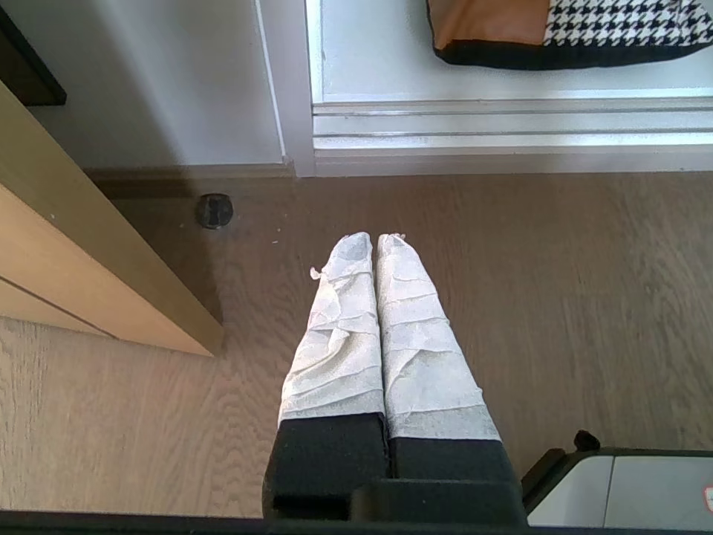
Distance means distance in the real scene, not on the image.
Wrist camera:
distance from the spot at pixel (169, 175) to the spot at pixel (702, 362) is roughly 0.87 meters
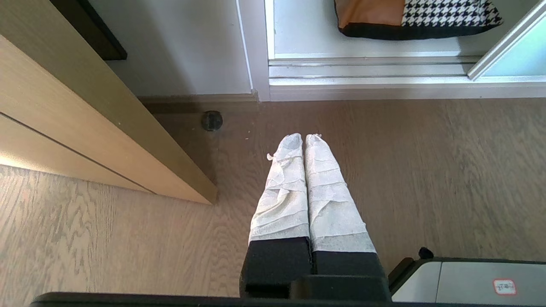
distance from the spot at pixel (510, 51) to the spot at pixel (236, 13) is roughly 0.66 meters
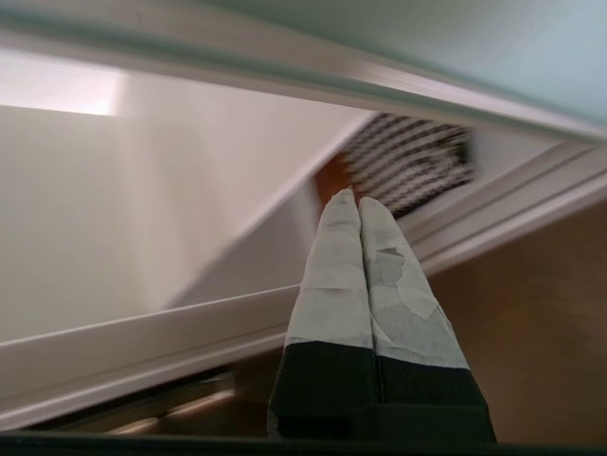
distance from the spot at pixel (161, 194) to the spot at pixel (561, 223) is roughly 0.71 meters
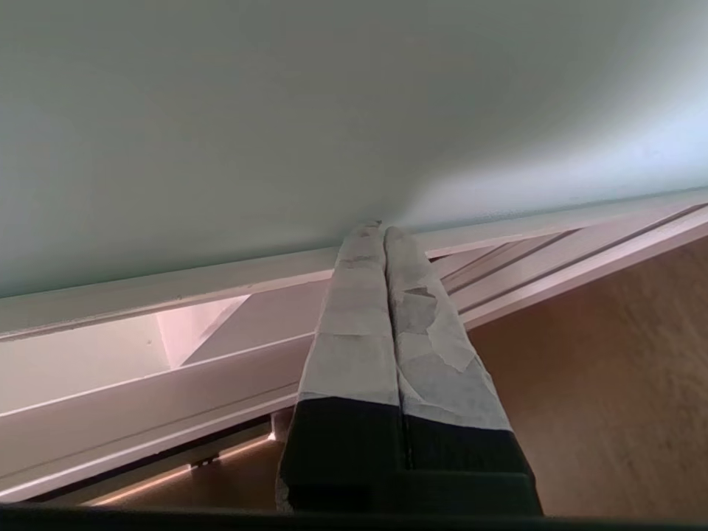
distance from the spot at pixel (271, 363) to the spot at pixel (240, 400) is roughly 0.10 meters
